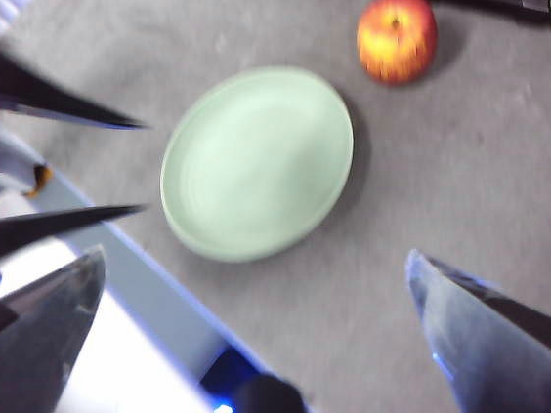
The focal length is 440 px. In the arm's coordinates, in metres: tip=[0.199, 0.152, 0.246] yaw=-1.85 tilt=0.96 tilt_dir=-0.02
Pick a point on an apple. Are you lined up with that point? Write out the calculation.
Apple: pixel (396, 36)
Where the gripper would land if lowered straight down: (365, 372)
Offset right in the image ≈ 0.064 m
Offset up in the image ≈ 0.247 m
Image right, in the arm's axes = (cos(yaw), sin(yaw)) = (cos(-1.85), sin(-1.85)) = (-0.276, -0.961)
Image up, in the arm's axes = (-sin(yaw), cos(yaw)) = (0.961, -0.276)
Move = offset right · image right + offset up · image up = 0.064 · (-0.276, -0.961) + 0.247 · (0.961, -0.276) = (0.220, -0.130) m
Goal = tip + move = (0.199, 0.152) + (0.220, -0.130) = (0.419, 0.022) m
Length of the move = √(0.220² + (-0.130)²) = 0.256 m
Lined up (within 0.02 m)? 0.256 ≥ 0.02, so no
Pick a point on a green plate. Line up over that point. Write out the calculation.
Green plate: pixel (257, 161)
Where the gripper would land if lowered straight down: (365, 372)
Offset right in the image ≈ -0.084 m
Offset up in the image ≈ 0.200 m
Image right, in the arm's axes = (cos(yaw), sin(yaw)) = (cos(-1.85), sin(-1.85)) = (-0.276, -0.961)
Image up, in the arm's axes = (-sin(yaw), cos(yaw)) = (0.961, -0.276)
Move = offset right · image right + offset up · image up = -0.084 · (-0.276, -0.961) + 0.200 · (0.961, -0.276) = (0.215, 0.026) m
Goal = tip + move = (0.199, 0.152) + (0.215, 0.026) = (0.414, 0.178) m
Length of the move = √(0.215² + 0.026²) = 0.217 m
Already lined up (within 0.02 m)? 0.217 ≥ 0.02, so no
